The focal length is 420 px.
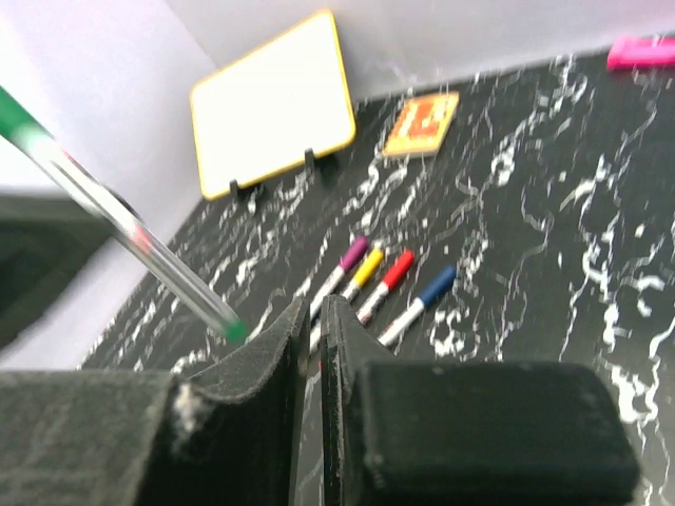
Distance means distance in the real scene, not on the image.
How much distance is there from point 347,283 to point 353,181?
6.67 inches

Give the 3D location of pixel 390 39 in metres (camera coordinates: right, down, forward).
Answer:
(0.077, -0.318, 0.602)

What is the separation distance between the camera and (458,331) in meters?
0.34

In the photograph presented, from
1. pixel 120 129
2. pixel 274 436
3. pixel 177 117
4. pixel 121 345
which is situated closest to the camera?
pixel 274 436

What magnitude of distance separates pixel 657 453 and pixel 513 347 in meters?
0.10

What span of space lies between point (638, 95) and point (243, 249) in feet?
1.62

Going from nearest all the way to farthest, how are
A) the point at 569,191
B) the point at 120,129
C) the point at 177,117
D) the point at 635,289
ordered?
the point at 635,289, the point at 569,191, the point at 120,129, the point at 177,117

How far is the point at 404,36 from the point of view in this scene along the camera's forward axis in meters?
0.59

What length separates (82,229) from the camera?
14.1 centimetres

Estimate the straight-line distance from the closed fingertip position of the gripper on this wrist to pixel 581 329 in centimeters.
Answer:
23.6

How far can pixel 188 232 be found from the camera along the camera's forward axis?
0.73m

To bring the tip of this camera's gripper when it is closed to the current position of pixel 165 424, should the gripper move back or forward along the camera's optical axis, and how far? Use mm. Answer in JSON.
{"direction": "back", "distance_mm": 114}

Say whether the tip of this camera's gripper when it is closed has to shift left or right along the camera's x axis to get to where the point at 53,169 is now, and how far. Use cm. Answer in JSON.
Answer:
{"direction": "left", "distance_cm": 8.8}

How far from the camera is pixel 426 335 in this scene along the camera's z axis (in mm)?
358

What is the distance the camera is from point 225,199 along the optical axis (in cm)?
73.2

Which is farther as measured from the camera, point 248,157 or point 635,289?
point 248,157

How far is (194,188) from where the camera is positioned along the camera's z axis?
805mm

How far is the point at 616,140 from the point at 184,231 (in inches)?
25.54

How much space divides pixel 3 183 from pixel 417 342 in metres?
0.62

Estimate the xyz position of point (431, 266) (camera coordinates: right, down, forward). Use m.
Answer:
(0.090, 0.009, 0.401)

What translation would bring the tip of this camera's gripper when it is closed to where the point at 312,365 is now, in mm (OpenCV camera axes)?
(-17, 88, 254)

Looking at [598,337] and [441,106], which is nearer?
[598,337]

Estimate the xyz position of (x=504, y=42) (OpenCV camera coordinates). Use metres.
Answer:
(0.213, -0.274, 0.525)

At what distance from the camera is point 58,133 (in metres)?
0.64

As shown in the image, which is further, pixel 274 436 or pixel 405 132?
pixel 405 132

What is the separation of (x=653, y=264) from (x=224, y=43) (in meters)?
0.76

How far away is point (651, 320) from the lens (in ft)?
0.90
